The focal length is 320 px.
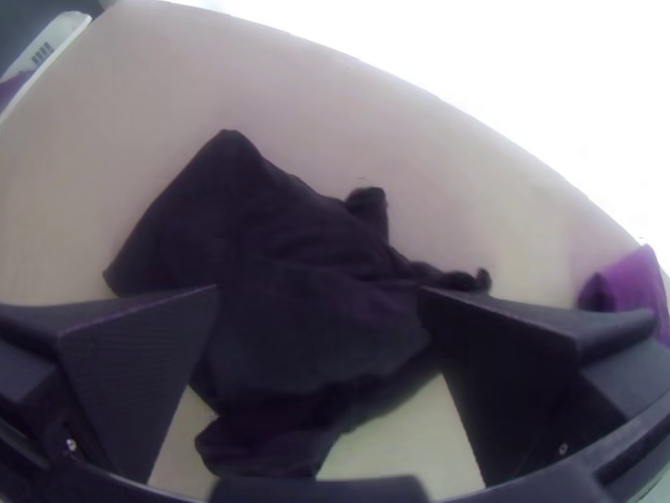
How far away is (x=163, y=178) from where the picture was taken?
0.983 ft

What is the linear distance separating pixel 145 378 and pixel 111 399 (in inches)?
0.53

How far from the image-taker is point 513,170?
288mm

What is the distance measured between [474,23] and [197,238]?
15.76 inches

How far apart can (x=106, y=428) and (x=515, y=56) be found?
0.466m

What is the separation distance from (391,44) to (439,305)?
0.380 metres

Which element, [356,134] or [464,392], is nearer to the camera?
[464,392]

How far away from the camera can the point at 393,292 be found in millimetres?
231

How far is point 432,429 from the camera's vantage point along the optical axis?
233 mm

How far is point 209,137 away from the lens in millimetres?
310

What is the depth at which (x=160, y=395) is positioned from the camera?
0.071 metres

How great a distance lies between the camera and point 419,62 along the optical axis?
332 mm

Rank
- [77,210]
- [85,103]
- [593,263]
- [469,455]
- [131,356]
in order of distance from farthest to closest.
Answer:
[85,103]
[77,210]
[593,263]
[469,455]
[131,356]

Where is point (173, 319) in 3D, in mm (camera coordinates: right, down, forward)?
(-43, 19, 77)

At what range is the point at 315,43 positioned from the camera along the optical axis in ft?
1.115

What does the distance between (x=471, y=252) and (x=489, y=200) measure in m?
0.057

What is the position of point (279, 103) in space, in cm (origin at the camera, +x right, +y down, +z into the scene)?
(-6.0, -15.9, 31.7)

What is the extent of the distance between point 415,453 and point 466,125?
0.322 meters

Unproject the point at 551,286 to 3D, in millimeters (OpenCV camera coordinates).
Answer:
(209, 40, 257)

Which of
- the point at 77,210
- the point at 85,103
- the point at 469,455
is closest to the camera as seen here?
the point at 469,455

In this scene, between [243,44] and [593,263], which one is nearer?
[593,263]

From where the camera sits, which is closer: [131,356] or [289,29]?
[131,356]

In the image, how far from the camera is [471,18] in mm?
289
